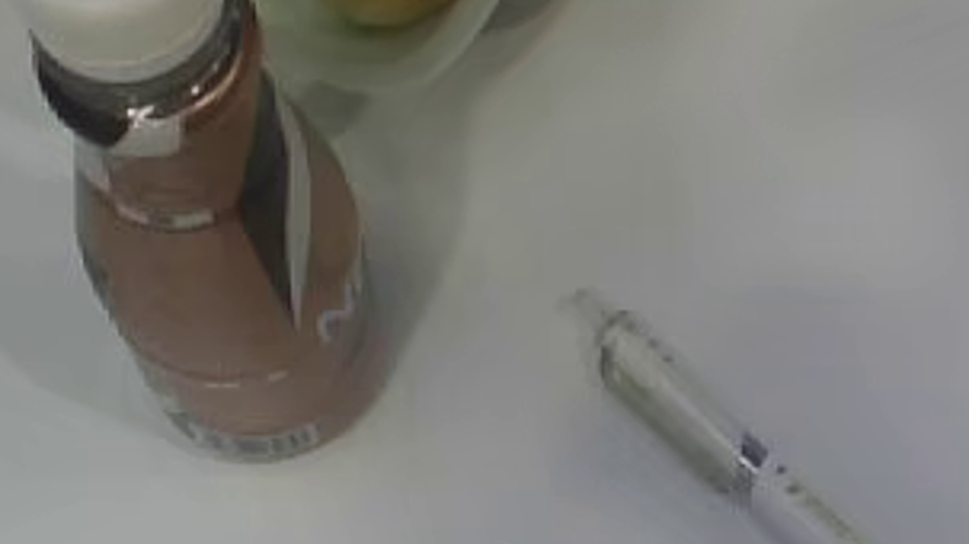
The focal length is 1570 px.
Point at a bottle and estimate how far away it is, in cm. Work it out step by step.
Location: (215, 203)
Opposite edges: (77, 209), (288, 103)
Span in the image = √((288 - 77)² + (209 - 103)²) = 236 px
Real span ≈ 4.4 cm
Depth = focal length × real span / span in the image = 1570 × 4.4 / 236 = 29.3 cm
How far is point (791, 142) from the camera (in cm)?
39.6
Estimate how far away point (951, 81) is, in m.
0.398
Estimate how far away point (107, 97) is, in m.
0.249
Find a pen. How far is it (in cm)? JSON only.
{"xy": [641, 372], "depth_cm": 37.6}
